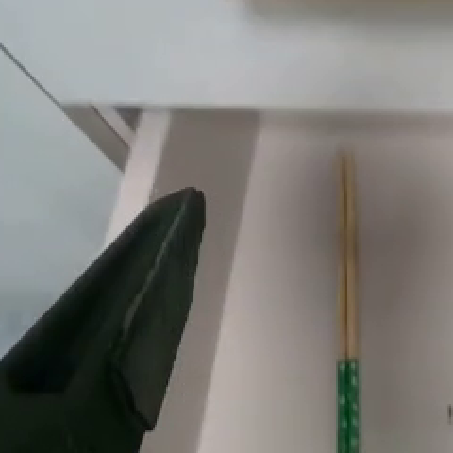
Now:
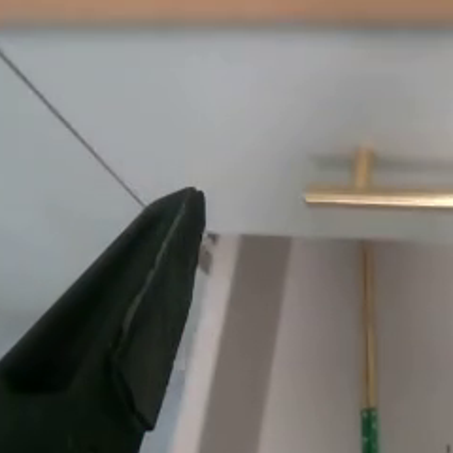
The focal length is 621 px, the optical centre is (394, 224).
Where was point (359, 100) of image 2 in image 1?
out of view
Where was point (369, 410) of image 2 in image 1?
[347, 362]
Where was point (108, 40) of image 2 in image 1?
out of view
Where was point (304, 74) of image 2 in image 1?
out of view
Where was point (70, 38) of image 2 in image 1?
out of view
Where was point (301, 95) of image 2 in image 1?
out of view
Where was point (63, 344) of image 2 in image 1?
on the gripper
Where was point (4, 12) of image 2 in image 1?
out of view
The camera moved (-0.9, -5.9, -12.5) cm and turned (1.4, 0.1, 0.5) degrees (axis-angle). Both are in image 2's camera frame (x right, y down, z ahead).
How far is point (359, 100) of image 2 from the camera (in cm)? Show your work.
Match in image 1: out of view, so can't triangulate
Depth by eye ≈ 28.3 cm
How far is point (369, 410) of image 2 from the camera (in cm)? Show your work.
Match in image 1: (347, 362)
Lens distortion: small
With the camera's turn undone = (347, 362) rotated by (-1.4, -0.1, -0.5) degrees = (347, 378)
Parallax in y = 378 − 410 = -32 px
Pixels from centre = 378 − 224 = 154 px
Depth = (focal length × move down − pixels from centre × move ahead) ÷ parallax = (621 × (-5.9) − 154 × (-12.5)) ÷ (-32) = (-3663.9 − (-1925)) ÷ (-32) = -1738.9 ÷ (-32) = 54.3 cm
